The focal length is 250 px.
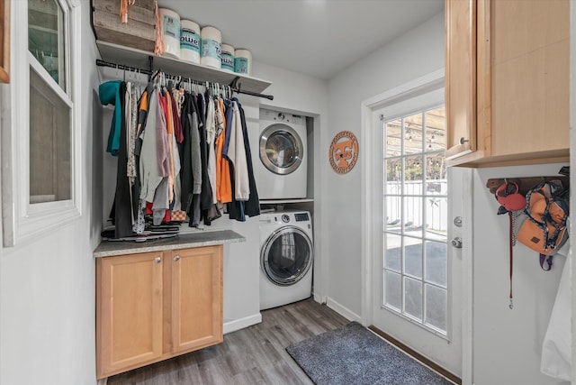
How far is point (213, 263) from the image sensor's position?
1831mm

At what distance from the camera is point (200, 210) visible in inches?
68.4

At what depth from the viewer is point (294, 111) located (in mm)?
2666

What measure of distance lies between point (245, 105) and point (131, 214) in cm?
133

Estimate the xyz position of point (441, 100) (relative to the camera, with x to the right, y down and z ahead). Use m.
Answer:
(1.08, -0.65, 1.80)

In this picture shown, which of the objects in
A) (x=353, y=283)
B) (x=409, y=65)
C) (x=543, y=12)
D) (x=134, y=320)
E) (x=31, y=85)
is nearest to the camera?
(x=31, y=85)

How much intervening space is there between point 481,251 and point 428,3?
1.60 meters

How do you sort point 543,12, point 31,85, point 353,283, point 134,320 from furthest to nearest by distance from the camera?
point 353,283 → point 134,320 → point 543,12 → point 31,85

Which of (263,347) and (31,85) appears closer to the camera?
(31,85)

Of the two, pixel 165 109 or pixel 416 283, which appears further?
pixel 416 283

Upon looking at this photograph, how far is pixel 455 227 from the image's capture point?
175cm

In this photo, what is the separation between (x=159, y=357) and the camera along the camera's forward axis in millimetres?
1665

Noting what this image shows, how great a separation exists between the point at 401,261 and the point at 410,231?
274 millimetres

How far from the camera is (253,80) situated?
207 cm

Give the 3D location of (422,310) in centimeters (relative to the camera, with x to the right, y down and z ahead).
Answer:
(103, 90, 195)

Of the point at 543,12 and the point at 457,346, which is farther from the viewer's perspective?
the point at 457,346

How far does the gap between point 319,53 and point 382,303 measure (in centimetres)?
230

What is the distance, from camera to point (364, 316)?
2.33 meters

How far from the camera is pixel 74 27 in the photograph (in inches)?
36.4

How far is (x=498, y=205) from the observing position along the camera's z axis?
1.43m

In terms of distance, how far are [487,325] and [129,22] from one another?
9.04ft

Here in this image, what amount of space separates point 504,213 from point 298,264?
1.91m

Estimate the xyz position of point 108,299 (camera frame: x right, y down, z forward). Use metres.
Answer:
(-1.06, 0.63, 1.50)
